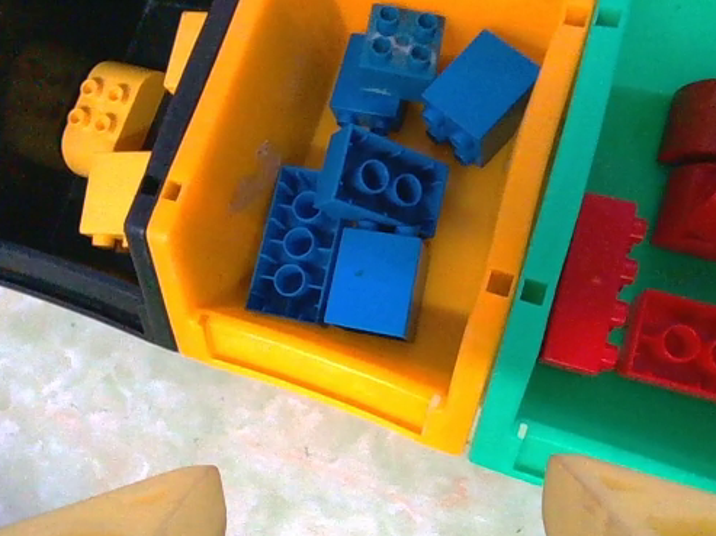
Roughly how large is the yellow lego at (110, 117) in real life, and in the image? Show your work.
Physical size ≈ 6.0 cm
Endpoints: (86, 176), (133, 65)
Size in pixels = sqrt((133 - 86)^2 + (176 - 65)^2) = 121 px
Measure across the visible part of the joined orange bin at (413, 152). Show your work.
Physical size ≈ 11.9 cm
Endpoints: (206, 86), (539, 193)
Size in pixels = sqrt((539 - 206)^2 + (193 - 86)^2) = 350 px
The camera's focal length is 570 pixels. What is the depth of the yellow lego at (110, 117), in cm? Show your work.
Distance = focal length * physical size / size in pixels = 570 * 6.0 / 121 = 28.3 cm
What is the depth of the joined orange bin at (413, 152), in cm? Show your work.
Distance = focal length * physical size / size in pixels = 570 * 11.9 / 350 = 19.4 cm
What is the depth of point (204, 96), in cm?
19.8
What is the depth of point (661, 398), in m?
0.22
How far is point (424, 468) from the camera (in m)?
0.23
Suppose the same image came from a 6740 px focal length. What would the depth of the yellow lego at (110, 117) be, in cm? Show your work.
Distance = focal length * physical size / size in pixels = 6740 * 6.0 / 121 = 334.2 cm
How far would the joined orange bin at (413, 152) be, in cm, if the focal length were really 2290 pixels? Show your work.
Distance = focal length * physical size / size in pixels = 2290 * 11.9 / 350 = 77.9 cm
